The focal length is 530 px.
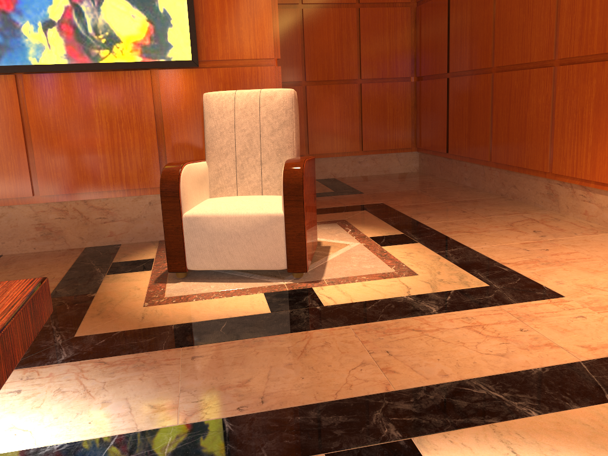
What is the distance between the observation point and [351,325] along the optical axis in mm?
2107

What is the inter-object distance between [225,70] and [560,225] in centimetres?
243

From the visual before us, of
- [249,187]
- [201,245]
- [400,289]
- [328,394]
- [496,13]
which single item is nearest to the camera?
[328,394]

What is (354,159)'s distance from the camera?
6052 mm

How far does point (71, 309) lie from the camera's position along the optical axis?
7.91ft

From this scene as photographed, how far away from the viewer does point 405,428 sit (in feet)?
4.73

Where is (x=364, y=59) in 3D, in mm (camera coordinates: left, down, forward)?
(-666, -1626, 5810)

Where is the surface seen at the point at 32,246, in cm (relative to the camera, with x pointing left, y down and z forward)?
(176, 26, 342)

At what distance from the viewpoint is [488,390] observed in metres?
1.61

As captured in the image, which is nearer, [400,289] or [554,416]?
[554,416]

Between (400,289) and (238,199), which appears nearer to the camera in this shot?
(400,289)

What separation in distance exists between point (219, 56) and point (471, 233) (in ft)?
6.52

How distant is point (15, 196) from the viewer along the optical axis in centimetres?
331

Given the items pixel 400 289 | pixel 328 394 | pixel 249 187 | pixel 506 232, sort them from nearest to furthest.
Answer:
pixel 328 394 < pixel 400 289 < pixel 249 187 < pixel 506 232

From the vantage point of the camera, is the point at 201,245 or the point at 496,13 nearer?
the point at 201,245

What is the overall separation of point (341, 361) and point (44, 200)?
2434 millimetres

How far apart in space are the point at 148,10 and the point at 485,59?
2.85 meters

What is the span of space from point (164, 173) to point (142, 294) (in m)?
0.61

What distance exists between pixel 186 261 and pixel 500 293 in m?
1.54

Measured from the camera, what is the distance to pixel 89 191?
339 centimetres

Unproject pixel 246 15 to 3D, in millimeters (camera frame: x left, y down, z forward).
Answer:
(373, -1236, 3390)

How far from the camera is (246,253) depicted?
266 centimetres

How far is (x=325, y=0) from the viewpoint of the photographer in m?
5.60
